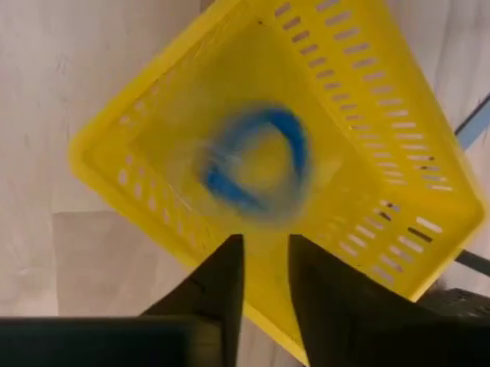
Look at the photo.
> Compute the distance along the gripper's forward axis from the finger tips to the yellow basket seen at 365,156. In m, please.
Close to 0.089 m.
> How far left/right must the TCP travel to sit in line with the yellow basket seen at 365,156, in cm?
6.1 cm to the right.
